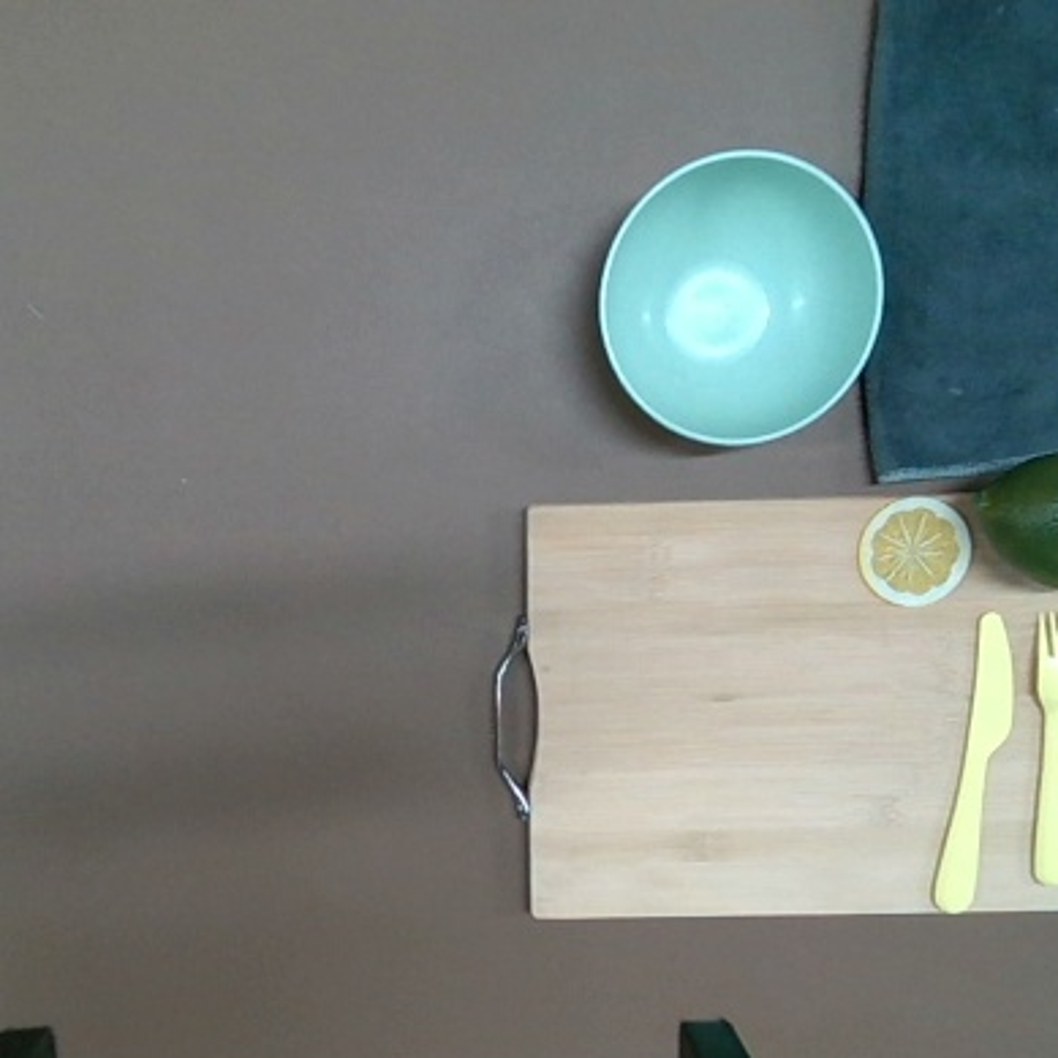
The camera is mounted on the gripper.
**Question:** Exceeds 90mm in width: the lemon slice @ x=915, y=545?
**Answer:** Nope

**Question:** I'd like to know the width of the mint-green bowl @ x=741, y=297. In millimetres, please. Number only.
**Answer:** 132

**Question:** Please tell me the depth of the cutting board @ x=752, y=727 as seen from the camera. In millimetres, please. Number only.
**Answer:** 581

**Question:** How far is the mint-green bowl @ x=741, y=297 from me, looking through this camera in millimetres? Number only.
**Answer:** 534

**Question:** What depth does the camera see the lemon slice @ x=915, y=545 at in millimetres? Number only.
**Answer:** 554

